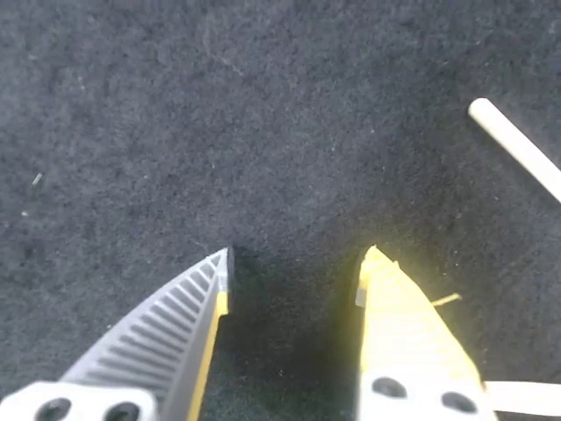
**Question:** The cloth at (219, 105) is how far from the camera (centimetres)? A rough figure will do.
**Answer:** 12 centimetres

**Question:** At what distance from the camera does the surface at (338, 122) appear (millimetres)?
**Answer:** 121 millimetres

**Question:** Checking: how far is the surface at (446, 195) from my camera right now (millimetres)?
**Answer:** 128 millimetres

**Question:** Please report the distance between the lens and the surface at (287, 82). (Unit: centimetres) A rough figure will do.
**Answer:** 12 centimetres

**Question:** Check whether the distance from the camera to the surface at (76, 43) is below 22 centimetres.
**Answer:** yep

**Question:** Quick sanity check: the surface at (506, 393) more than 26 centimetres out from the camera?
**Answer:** nope

